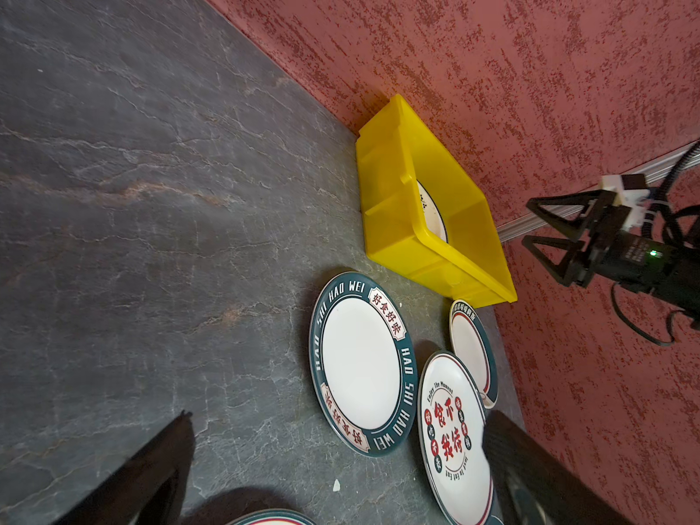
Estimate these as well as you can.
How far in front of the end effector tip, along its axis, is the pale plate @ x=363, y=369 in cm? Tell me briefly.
About 18.0 centimeters.

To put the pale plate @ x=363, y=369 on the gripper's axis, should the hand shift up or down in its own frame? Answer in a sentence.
The gripper should go down.

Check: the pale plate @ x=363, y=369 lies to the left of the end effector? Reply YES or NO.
NO

